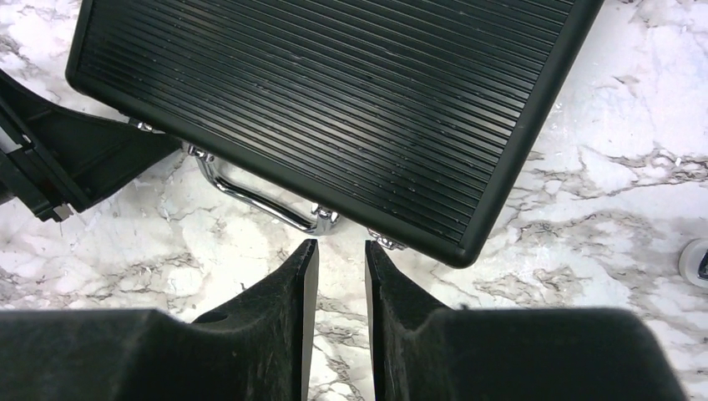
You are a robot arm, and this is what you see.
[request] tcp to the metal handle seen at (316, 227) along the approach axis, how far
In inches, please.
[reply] 3.1
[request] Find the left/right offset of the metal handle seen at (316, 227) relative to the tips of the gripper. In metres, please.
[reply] left 0.024
